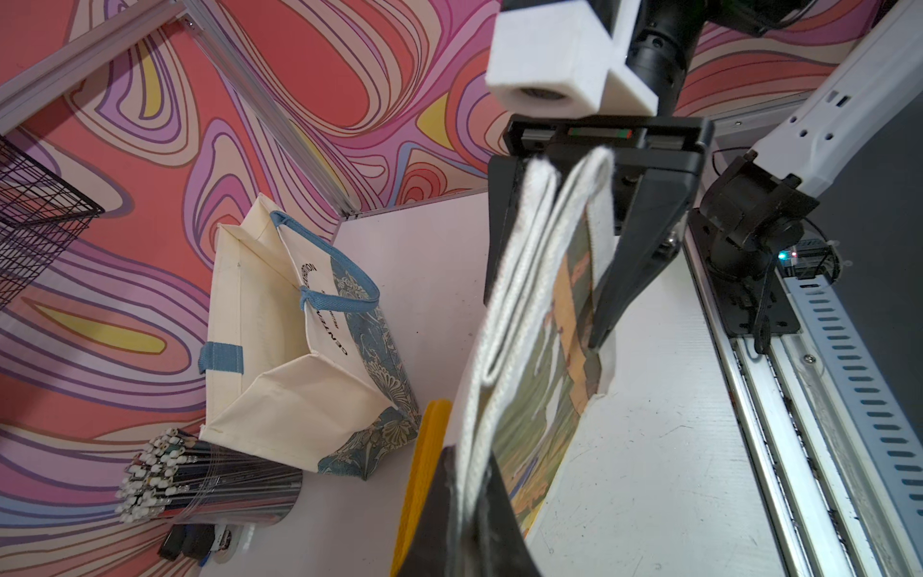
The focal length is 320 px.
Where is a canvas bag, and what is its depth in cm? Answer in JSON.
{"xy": [309, 395], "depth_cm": 32.2}
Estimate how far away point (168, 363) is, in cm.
49.2
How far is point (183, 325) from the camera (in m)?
0.513
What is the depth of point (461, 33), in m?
0.531
